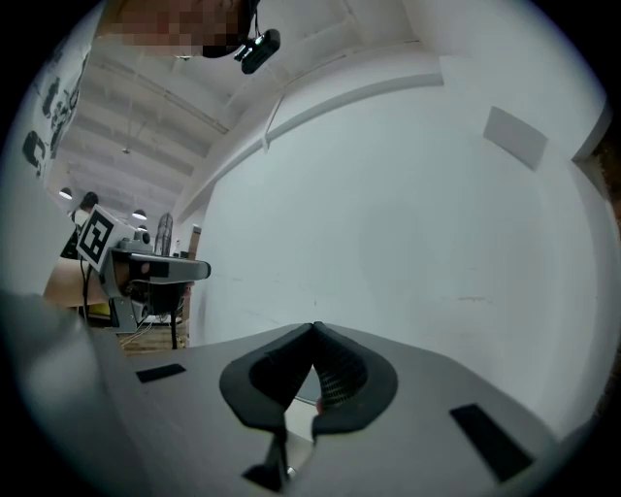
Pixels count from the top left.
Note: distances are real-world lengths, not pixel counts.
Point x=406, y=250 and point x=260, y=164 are 113.9 centimeters apart.
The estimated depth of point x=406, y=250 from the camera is 39.9 centimeters.
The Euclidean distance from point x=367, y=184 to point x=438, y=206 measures 26.0 centimeters.
